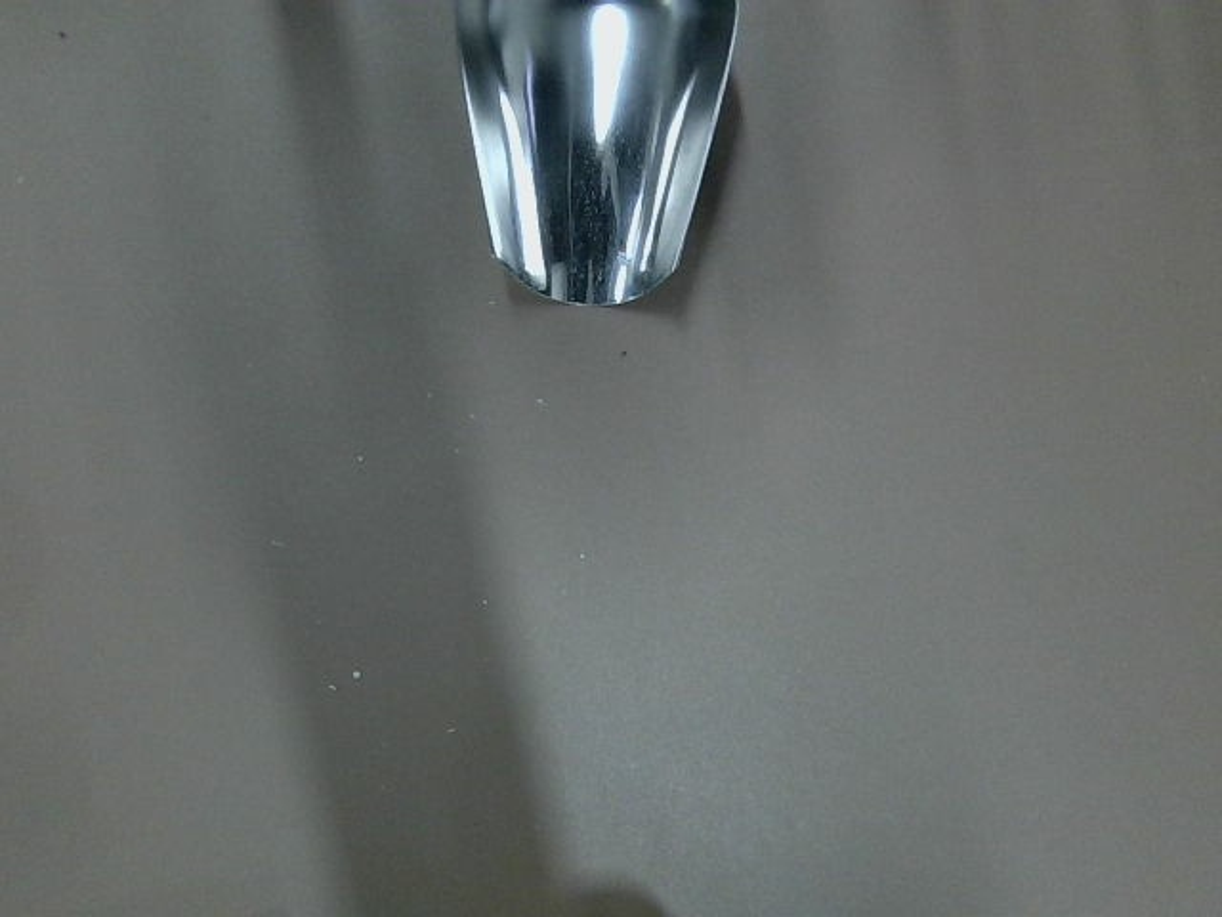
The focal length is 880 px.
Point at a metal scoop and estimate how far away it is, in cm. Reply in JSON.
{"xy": [596, 144], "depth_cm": 32.1}
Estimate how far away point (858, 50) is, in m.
0.341
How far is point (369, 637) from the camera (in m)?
0.355
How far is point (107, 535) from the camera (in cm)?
35.4
